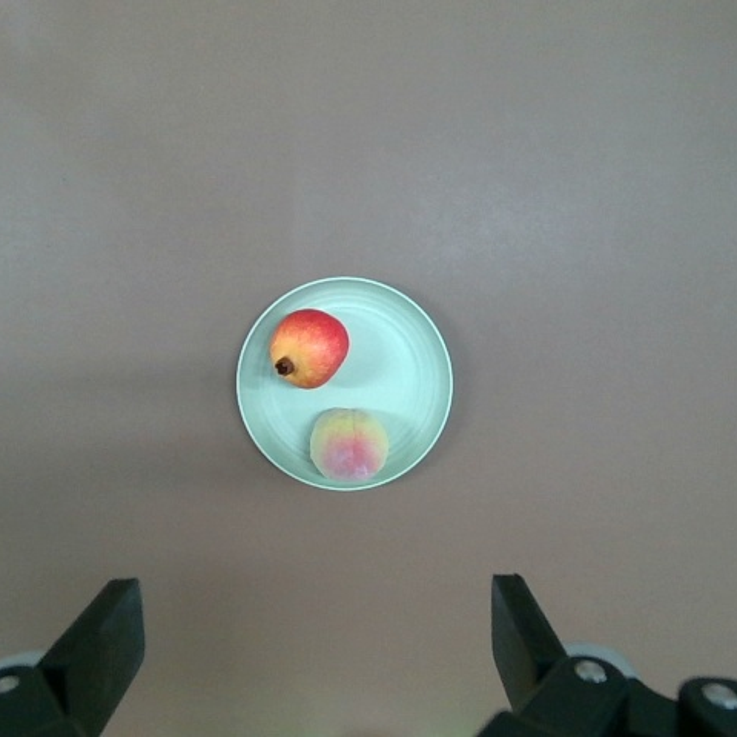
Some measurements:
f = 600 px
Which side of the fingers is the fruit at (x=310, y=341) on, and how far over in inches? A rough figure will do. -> Laterally, the fruit at (x=310, y=341) lies away from the gripper tips by 1 in to the left.
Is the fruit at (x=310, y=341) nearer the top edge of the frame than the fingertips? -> Yes.
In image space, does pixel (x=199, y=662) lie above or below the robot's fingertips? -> Pixel (x=199, y=662) appears below the robot's fingertips in the picture.
